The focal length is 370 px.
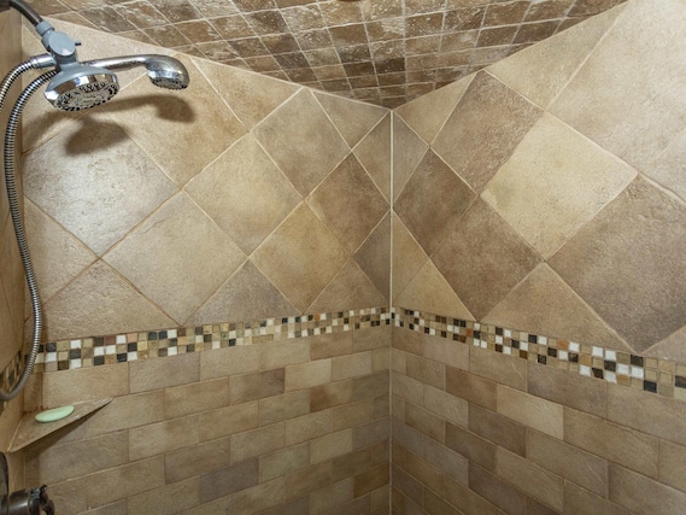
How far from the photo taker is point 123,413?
45.8 inches

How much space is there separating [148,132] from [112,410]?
0.91 meters

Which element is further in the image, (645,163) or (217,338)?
(217,338)

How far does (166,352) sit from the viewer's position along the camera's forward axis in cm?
124

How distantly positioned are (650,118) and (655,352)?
2.00ft

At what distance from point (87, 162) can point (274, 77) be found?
73 cm

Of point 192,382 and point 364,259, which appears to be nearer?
point 192,382

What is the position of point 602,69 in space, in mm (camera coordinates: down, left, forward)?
(-536, -737, 1072)

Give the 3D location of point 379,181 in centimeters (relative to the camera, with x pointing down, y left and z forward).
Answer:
(-36, -17, 174)

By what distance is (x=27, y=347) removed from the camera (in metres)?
1.05

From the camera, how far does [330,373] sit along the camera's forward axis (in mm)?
1605

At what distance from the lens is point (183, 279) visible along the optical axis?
1.26 meters

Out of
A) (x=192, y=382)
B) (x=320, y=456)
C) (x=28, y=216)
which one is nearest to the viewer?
(x=28, y=216)

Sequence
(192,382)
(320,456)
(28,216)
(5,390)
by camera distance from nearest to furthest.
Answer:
(5,390)
(28,216)
(192,382)
(320,456)

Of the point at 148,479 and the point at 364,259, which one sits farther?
the point at 364,259

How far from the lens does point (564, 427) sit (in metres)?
1.17

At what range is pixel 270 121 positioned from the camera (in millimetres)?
1428

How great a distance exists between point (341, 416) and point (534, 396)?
2.60 feet

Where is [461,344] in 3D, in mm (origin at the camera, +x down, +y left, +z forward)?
(342, -465, 1468)

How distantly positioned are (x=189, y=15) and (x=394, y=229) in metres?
1.14

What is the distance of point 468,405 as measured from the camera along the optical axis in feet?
4.75

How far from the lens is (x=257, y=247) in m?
1.41

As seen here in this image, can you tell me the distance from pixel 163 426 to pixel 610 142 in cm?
164
